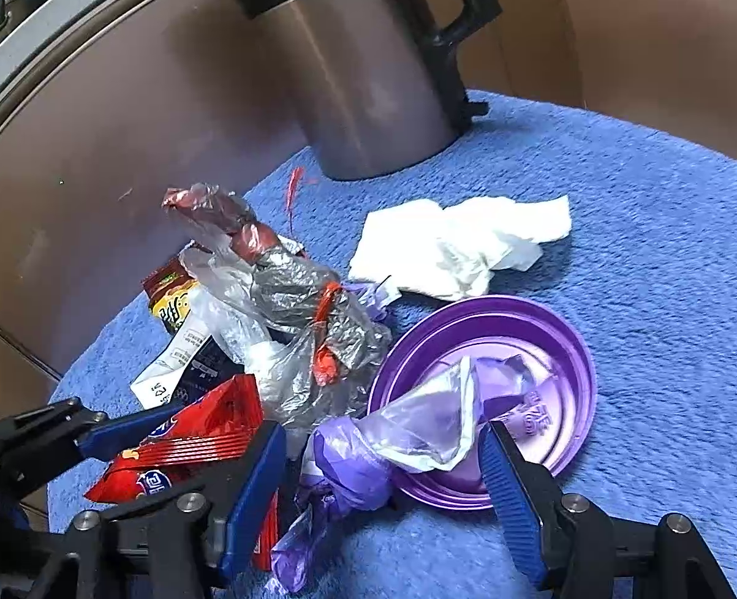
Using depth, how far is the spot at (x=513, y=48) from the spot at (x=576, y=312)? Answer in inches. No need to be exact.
around 27 in
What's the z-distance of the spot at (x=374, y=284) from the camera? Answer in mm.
around 184 mm
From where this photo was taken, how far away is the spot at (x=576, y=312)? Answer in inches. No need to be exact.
around 6 in
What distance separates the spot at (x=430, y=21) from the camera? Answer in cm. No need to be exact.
around 23 cm
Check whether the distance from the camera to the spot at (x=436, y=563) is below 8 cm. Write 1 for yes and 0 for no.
0
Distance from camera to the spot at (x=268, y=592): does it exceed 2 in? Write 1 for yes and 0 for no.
1
